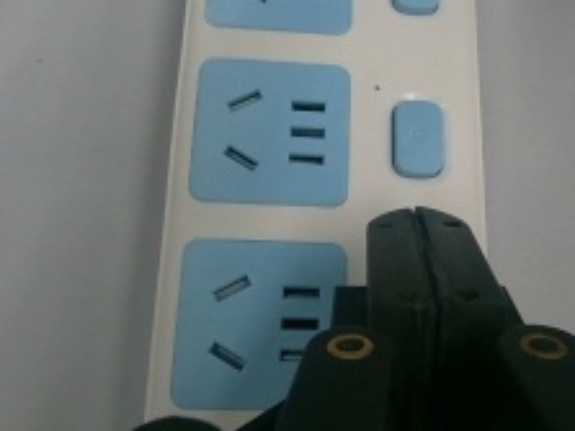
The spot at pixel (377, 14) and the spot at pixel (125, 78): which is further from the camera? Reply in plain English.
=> It's the spot at pixel (125, 78).
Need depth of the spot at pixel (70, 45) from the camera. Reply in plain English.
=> It's roughly 168 mm from the lens.
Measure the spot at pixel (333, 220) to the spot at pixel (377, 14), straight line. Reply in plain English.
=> It comes to 52 mm.
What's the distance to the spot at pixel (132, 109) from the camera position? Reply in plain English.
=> 162 mm from the camera.
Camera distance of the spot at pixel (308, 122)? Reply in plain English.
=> I'd estimate 127 mm.
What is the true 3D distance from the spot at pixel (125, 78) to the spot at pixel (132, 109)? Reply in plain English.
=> That's roughly 10 mm.
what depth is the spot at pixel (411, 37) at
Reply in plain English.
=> Around 132 mm.
